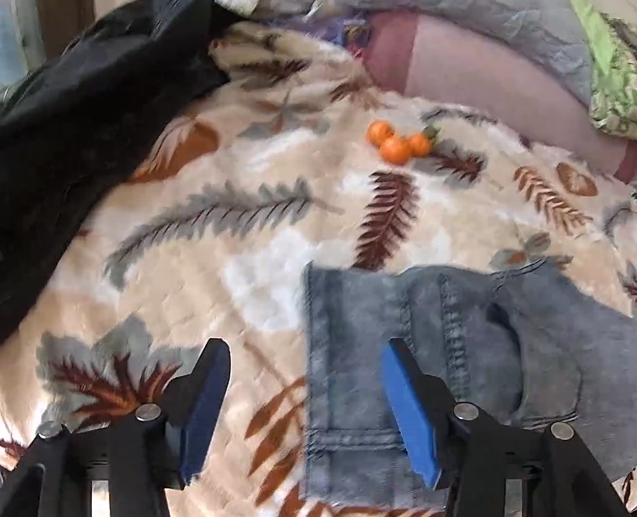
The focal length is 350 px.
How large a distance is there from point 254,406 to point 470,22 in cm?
75.1

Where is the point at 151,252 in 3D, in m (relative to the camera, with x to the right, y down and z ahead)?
(-0.145, -0.005, 0.275)

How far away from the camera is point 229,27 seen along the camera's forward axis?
58.4cm

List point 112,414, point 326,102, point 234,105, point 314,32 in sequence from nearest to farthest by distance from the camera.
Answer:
1. point 112,414
2. point 234,105
3. point 326,102
4. point 314,32

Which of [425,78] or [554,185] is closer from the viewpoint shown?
[554,185]

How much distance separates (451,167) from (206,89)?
0.369 m

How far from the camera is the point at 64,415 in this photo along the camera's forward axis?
178mm

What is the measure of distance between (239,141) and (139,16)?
0.270 metres

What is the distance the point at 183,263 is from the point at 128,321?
6.9 centimetres

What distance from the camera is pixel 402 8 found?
550 mm

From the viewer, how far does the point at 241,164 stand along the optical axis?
0.366 meters

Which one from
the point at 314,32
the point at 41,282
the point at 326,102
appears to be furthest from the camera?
the point at 314,32

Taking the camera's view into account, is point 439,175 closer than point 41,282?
No

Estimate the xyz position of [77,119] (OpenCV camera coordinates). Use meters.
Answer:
(-0.240, -0.141, 0.262)

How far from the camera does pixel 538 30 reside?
481 mm

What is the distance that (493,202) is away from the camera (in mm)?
421

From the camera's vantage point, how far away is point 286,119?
436mm

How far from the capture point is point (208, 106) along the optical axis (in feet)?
1.327

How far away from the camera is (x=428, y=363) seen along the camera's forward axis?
0.714 feet

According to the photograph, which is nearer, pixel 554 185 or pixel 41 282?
pixel 41 282

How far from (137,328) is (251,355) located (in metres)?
0.090

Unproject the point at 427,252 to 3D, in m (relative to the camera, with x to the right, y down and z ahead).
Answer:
(0.112, -0.006, 0.340)

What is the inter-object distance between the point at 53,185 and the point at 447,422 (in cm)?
35.5
